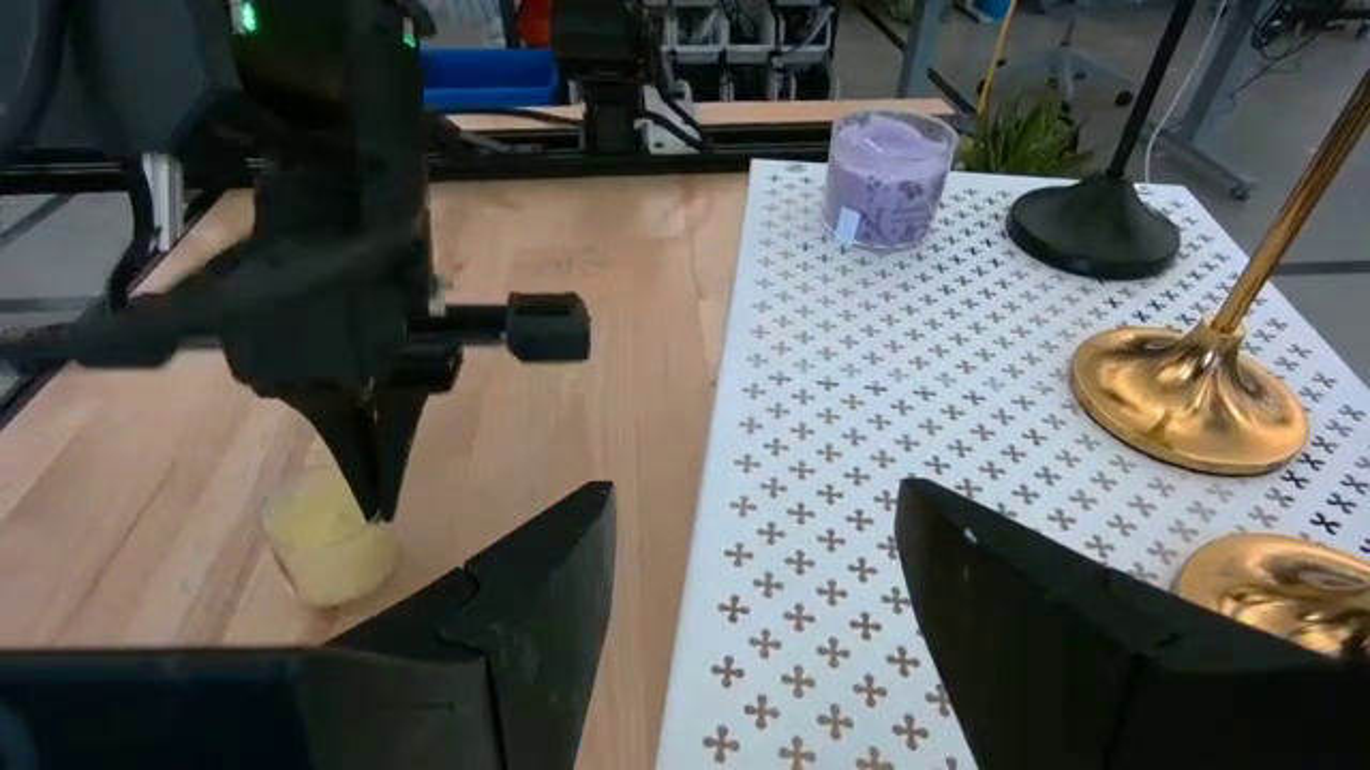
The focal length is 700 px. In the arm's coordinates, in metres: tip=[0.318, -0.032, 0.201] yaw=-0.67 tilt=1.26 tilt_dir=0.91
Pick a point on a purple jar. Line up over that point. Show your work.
Purple jar: pixel (891, 150)
Spot straight below the gripper: (741, 710)
Offset right in the picture: about 0.071 m
Offset up in the picture: about 0.208 m
Picture right, in the arm's axes = (cos(yaw), sin(yaw)) = (cos(-0.67), sin(-0.67)) = (0.784, -0.621)
Picture up, in the arm's axes = (-sin(yaw), cos(yaw)) = (0.621, 0.784)
Move = offset right * picture right + offset up * picture up = 0.071 * (0.784, -0.621) + 0.208 * (0.621, 0.784) = (0.185, 0.119) m
New position = tip + move = (0.318, -0.032) + (0.185, 0.119) = (0.503, 0.087) m
Distance to move = sqrt(0.185^2 + 0.119^2) = 0.220 m
Lined up before the move (within 0.02 m)? 0.220 >= 0.02, so no
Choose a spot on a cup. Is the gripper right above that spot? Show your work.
Cup: pixel (335, 546)
Spot straight below the gripper: (741, 710)
Offset right in the picture: about -0.167 m
Offset up in the picture: about 0.117 m
Picture right, in the arm's axes = (cos(yaw), sin(yaw)) = (cos(-0.67), sin(-0.67)) = (0.784, -0.621)
Picture up, in the arm's axes = (-sin(yaw), cos(yaw)) = (0.621, 0.784)
Move = offset right * picture right + offset up * picture up = -0.167 * (0.784, -0.621) + 0.117 * (0.621, 0.784) = (-0.058, 0.195) m
New position = tip + move = (0.318, -0.032) + (-0.058, 0.195) = (0.260, 0.163) m
Distance to move = sqrt((-0.058)^2 + 0.195^2) = 0.203 m
Lined up (within 0.02 m)? 0.203 >= 0.02, so no
